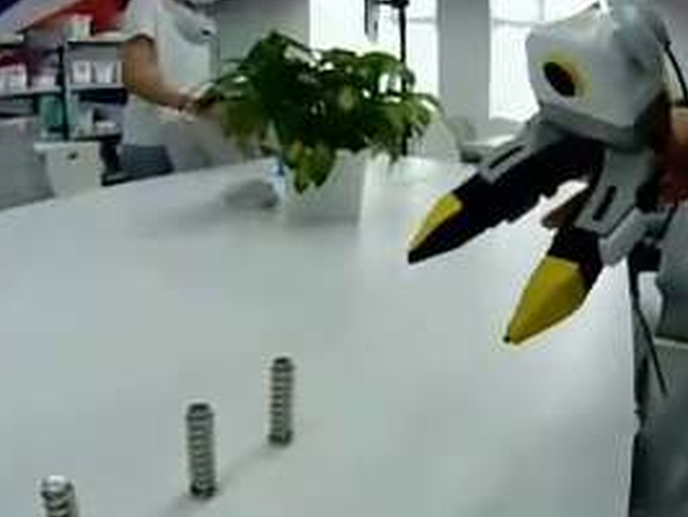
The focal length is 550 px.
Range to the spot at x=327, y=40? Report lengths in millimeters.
That's 5581 mm.

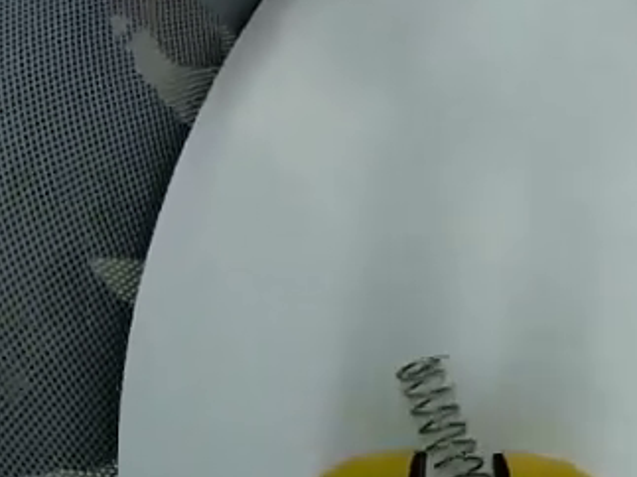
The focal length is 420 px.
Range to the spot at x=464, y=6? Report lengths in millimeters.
That's 196 mm.

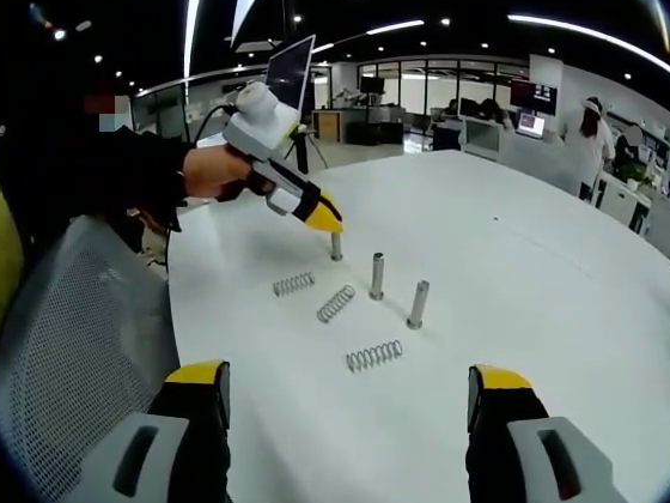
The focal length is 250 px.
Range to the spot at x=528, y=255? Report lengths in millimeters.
That's 347 mm.

